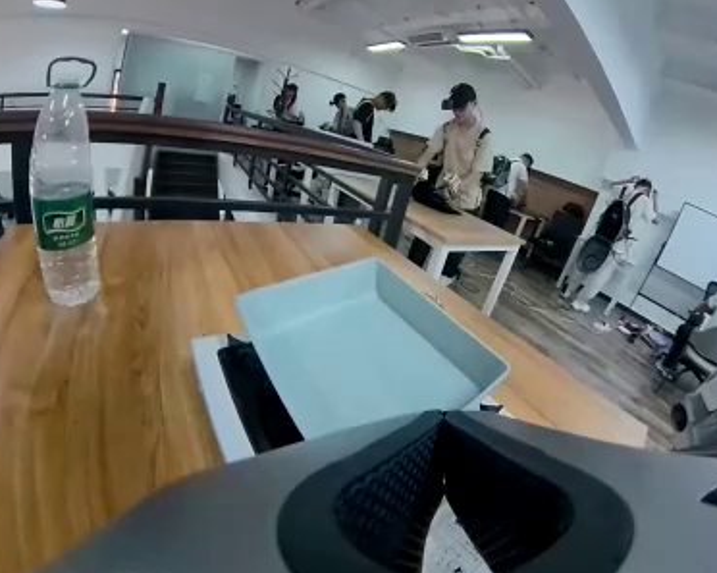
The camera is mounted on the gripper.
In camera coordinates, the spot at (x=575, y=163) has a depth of 3.2 m.
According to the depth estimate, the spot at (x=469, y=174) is 1.9 m from the camera.
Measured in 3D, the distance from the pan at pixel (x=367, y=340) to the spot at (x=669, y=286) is 4.1 m.
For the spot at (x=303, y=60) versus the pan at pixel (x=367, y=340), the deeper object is the spot at (x=303, y=60).
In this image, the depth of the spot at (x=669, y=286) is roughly 2.2 m.
